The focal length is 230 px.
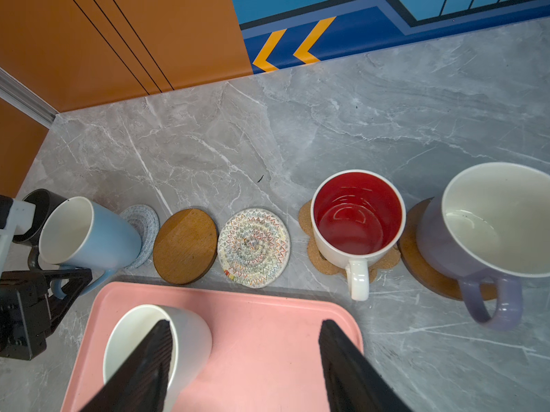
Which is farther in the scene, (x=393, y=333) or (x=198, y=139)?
(x=198, y=139)

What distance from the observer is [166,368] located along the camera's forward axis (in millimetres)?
86

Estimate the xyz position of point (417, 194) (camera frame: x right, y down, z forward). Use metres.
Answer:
(0.179, -0.015, 0.318)

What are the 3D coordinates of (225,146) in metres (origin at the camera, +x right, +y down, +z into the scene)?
(-0.091, -0.101, 0.407)

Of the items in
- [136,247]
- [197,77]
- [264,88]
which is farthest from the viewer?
[197,77]

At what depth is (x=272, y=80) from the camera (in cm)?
44.4

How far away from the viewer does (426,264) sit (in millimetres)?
277

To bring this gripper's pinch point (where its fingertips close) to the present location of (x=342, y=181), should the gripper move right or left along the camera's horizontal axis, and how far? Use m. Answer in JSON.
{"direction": "right", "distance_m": 0.084}

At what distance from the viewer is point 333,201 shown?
0.967ft

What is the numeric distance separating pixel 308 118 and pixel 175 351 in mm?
353

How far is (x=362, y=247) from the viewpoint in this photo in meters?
0.298

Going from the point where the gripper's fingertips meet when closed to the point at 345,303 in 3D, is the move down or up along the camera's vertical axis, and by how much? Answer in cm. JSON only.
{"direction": "down", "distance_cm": 5.9}

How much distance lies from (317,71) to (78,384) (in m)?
0.598

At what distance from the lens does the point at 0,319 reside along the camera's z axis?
0.601 feet

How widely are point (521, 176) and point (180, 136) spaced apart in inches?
18.28

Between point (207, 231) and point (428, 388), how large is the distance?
0.298m

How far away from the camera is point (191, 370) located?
230 millimetres

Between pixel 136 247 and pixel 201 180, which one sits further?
pixel 201 180

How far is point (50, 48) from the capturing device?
435mm

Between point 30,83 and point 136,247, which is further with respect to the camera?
point 30,83

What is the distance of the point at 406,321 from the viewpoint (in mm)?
271

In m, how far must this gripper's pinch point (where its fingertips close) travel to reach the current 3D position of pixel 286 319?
0.210

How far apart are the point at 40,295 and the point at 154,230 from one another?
0.560 feet

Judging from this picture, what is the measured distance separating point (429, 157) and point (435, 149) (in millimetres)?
14

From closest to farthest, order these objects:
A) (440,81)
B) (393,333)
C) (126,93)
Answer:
(393,333) → (440,81) → (126,93)

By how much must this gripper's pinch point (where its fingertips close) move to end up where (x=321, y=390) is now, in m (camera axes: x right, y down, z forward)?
(0.059, 0.135, 0.163)

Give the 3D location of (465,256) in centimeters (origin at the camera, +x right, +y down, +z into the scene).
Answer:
(15.0, 3.7, 20.5)
